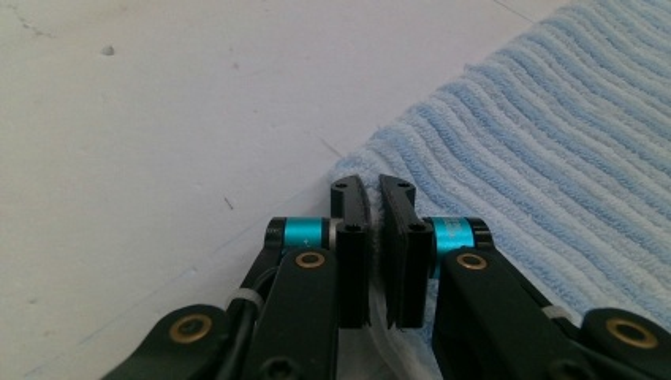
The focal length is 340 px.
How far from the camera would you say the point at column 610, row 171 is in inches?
4.7
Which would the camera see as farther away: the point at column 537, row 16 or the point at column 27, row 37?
point at column 537, row 16
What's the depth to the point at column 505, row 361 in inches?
1.9
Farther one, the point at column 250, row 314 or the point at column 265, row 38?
point at column 265, row 38
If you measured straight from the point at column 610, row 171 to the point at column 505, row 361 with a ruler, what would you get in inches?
4.2
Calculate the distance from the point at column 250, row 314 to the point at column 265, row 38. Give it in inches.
5.7
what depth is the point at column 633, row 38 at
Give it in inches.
7.2
